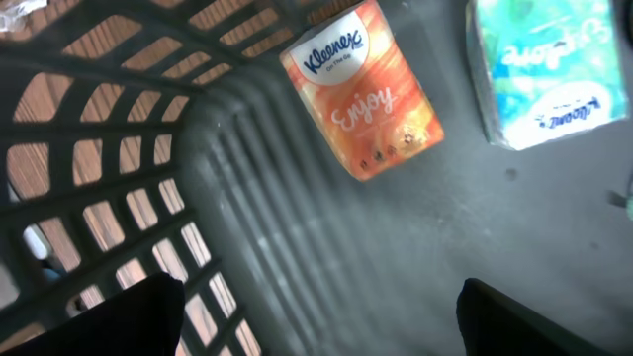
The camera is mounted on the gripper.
<question>Could you work out how far sideways the hand must move to line up with the teal tissue pack? Reply in plain English.</question>
<answer>9.8 cm to the right, approximately.</answer>
<question>What's the z-distance of the teal tissue pack from the camera? Reply in plain English.</question>
<answer>It's 13.7 cm away.</answer>
<question>Which way, up or down in the wrist camera picture, should the jaws move so they point straight at the teal tissue pack? Reply in plain English.</question>
<answer>In the picture, up.</answer>
